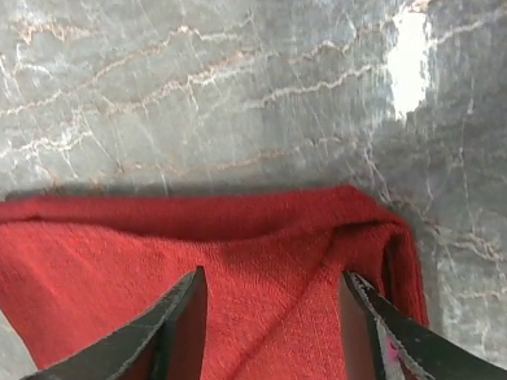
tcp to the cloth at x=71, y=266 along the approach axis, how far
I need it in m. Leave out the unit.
0.062
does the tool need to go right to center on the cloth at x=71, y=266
No
